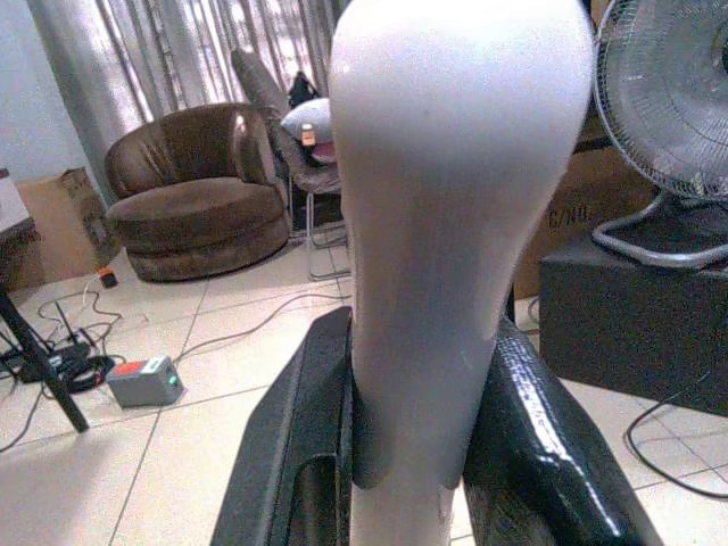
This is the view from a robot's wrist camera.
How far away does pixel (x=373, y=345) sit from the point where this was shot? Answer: 6 centimetres
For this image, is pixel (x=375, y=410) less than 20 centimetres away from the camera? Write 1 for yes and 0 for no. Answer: 1
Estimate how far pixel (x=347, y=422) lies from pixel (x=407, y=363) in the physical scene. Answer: 1 centimetre
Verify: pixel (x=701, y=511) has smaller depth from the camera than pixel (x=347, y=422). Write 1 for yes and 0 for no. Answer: 0
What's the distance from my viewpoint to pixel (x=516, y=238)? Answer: 6 centimetres
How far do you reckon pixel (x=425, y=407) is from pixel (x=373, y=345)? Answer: 1 centimetre
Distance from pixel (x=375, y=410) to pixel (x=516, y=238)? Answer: 3 centimetres
